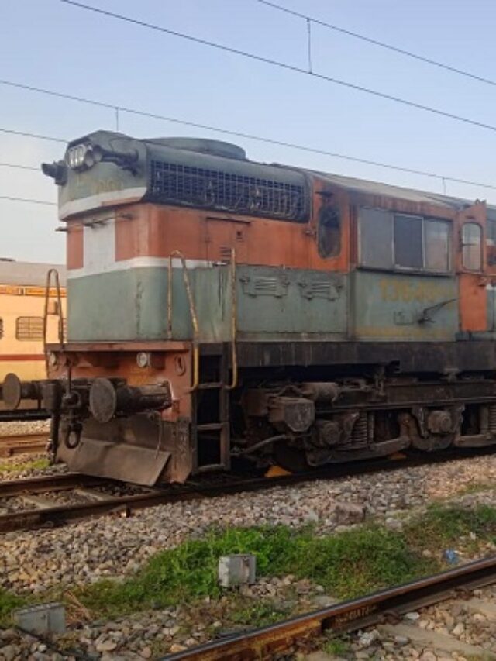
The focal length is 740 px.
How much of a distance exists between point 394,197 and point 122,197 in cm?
382

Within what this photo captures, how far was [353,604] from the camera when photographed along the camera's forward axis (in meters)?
4.34

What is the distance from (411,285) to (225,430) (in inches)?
151

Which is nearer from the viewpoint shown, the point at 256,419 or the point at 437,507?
the point at 437,507

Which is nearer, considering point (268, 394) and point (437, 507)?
point (437, 507)

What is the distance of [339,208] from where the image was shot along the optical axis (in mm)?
9602

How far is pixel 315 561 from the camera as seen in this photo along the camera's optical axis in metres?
5.35

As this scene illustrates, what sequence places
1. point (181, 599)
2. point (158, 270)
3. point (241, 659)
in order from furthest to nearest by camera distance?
1. point (158, 270)
2. point (181, 599)
3. point (241, 659)

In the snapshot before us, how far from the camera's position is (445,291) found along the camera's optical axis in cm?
1069

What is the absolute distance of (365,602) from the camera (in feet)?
14.5

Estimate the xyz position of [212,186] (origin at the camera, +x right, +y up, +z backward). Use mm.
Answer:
(-422, 1725, -8820)

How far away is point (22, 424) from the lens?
16.1 m

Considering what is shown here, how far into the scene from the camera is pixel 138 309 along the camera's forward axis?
8.57 meters

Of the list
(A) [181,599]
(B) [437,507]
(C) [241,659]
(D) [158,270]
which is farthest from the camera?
(D) [158,270]

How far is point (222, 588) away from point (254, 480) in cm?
377

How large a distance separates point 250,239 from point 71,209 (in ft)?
7.59

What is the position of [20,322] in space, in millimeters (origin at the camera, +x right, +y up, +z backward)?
(-5400, 184, -17500)

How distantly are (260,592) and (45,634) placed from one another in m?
1.47

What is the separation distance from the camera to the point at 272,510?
7.10 meters

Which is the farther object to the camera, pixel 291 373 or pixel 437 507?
pixel 291 373

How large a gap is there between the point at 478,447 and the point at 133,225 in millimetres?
6624

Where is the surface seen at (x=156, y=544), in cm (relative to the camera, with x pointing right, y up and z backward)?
(-73, -173, -595)

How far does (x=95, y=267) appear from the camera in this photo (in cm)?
926
